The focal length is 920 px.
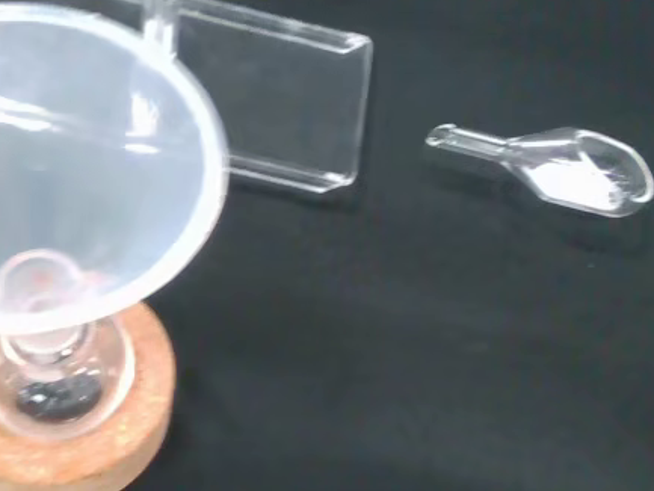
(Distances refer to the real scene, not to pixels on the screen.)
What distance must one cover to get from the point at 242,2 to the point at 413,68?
0.093 metres

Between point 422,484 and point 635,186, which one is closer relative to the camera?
point 422,484

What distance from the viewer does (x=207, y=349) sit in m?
0.360

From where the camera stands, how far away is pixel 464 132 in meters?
0.453

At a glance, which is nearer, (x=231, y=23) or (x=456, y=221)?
(x=456, y=221)

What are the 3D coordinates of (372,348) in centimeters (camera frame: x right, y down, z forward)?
(1.8, 4.2, 37.6)

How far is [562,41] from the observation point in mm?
508

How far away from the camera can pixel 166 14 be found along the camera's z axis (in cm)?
39.8

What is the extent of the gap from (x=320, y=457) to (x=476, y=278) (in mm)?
112

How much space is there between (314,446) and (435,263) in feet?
0.343

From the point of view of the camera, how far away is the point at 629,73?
50.4 centimetres

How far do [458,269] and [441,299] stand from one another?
0.062 feet

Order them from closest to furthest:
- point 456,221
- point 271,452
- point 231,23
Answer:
1. point 271,452
2. point 456,221
3. point 231,23

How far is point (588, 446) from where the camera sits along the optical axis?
14.61 inches

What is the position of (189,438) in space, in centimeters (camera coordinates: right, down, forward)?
(-5.1, 7.2, 33.8)

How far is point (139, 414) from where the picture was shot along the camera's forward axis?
310mm

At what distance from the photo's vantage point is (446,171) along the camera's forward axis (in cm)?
43.8

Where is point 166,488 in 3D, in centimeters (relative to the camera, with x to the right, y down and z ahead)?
(-5.7, 8.7, 32.6)

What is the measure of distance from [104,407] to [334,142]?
18.0 centimetres

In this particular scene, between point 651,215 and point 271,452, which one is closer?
point 271,452

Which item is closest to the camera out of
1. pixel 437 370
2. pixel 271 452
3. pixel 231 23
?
pixel 271 452

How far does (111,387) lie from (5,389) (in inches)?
1.33

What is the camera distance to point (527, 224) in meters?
0.429
